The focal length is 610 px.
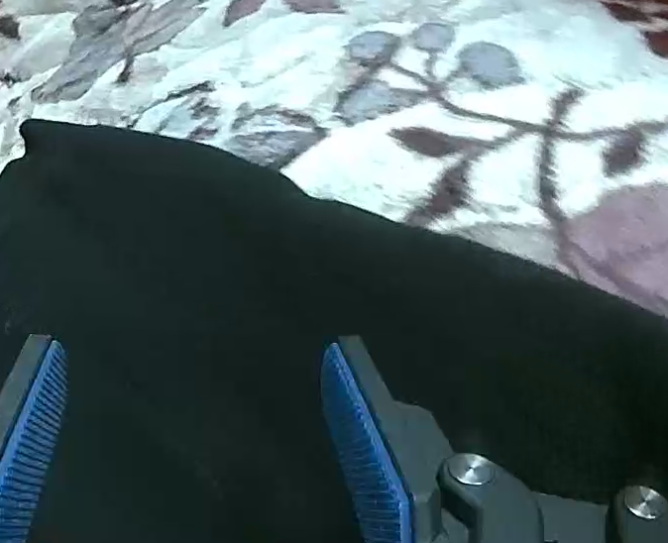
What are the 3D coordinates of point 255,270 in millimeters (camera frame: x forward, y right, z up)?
(186, -24, 0)

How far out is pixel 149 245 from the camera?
0.203m

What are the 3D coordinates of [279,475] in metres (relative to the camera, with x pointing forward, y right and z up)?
(0.157, -0.012, -0.054)

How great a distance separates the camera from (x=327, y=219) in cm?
18.2

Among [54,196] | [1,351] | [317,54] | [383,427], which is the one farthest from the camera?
[317,54]

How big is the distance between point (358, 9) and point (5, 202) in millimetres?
191

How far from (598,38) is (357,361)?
0.645ft

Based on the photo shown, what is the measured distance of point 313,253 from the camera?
18.0 cm

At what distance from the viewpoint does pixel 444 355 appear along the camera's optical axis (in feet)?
0.523

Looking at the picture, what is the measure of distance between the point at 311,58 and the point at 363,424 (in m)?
0.207

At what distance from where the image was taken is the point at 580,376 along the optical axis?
5.61 inches

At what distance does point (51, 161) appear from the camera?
241mm

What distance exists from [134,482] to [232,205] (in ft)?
0.304

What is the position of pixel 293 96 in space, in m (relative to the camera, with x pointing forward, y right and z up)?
(0.245, -0.015, 0.072)

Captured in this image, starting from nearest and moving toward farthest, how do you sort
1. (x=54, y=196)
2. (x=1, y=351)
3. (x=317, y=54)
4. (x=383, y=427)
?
(x=383, y=427)
(x=1, y=351)
(x=54, y=196)
(x=317, y=54)

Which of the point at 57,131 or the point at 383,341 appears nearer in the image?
the point at 383,341

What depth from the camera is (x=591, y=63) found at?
0.224 m

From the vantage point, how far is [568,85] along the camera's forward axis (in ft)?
0.721

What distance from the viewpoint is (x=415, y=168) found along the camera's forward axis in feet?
0.707

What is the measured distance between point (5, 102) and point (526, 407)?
1.271 feet

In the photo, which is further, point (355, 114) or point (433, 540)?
point (355, 114)

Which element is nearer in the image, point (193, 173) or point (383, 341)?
point (383, 341)

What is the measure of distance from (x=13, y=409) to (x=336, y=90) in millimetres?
192
